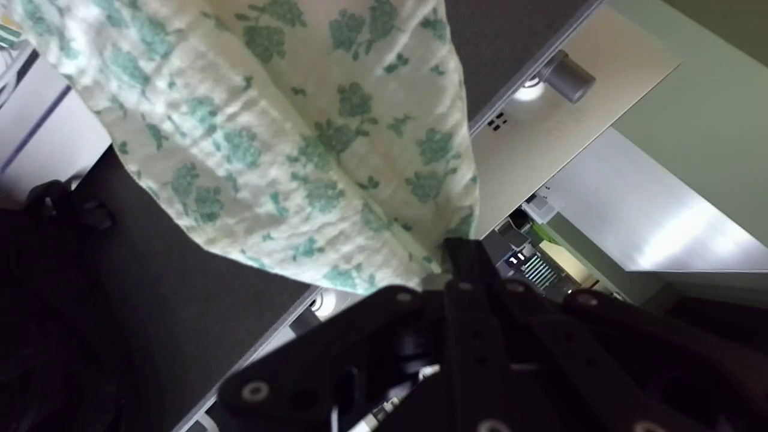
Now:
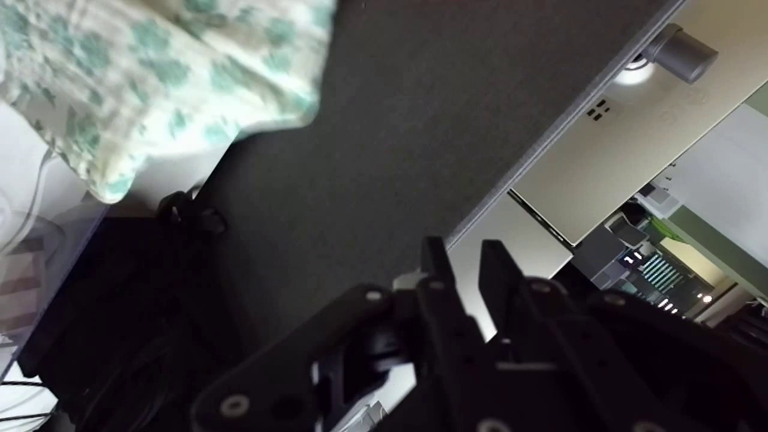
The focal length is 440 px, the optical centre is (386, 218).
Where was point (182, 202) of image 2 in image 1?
[58, 193]
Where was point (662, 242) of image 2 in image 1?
[541, 245]
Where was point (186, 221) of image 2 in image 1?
[62, 214]
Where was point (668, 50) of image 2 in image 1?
[557, 73]
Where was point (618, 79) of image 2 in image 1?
[516, 94]
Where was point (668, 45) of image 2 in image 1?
[556, 68]
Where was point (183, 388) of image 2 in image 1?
[58, 405]
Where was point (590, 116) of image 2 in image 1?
[490, 127]
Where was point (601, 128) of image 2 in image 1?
[499, 137]
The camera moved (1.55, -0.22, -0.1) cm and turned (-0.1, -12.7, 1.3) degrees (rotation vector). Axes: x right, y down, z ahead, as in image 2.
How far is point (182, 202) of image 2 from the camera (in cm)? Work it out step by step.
Match in image 1: (58, 193)
Lens distortion: small
Corrected for the turn = (58, 193) rotated by (0.1, 12.7, -1.3) degrees = (190, 201)
Disparity in x = 190 - 182 = 8 px, too small to triangulate
Depth by eye ~ 80.1 cm
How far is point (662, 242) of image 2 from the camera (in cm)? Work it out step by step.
Match in image 1: (541, 245)
Lens distortion: small
Corrected for the turn = (541, 245) rotated by (0.1, 12.7, -1.3) degrees = (663, 242)
Disparity in x = 663 - 662 = 1 px, too small to triangulate
Depth by eye ~ 499.1 cm
